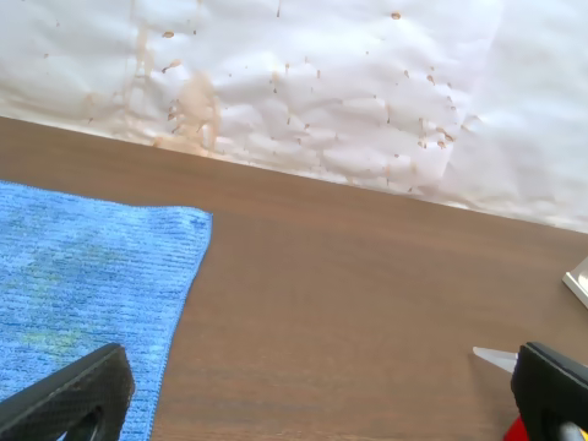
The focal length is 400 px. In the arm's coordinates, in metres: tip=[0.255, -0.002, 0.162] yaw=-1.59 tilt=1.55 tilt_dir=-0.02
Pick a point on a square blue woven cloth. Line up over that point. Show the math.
Square blue woven cloth: pixel (28, 294)
Spot straight below the gripper: below the picture
Gap right in the picture ≈ -0.197 m
Gap up in the picture ≈ 0.160 m
Picture right, in the arm's axes = (cos(yaw), sin(yaw)) = (cos(-1.59), sin(-1.59)) = (-0.019, -1.000)
Picture up, in the arm's axes = (-sin(yaw), cos(yaw)) = (1.000, -0.019)
Move = gap right × picture right + gap up × picture up = -0.197 × (-0.019, -1.000) + 0.160 × (1.000, -0.019) = (0.164, 0.194) m
Goal = tip + move = (0.255, -0.002) + (0.164, 0.194) = (0.419, 0.192) m
Length of the move = √(0.164² + 0.194²) = 0.254 m
Lined up before moving (within 0.02 m)? 0.254 ≥ 0.02, so no
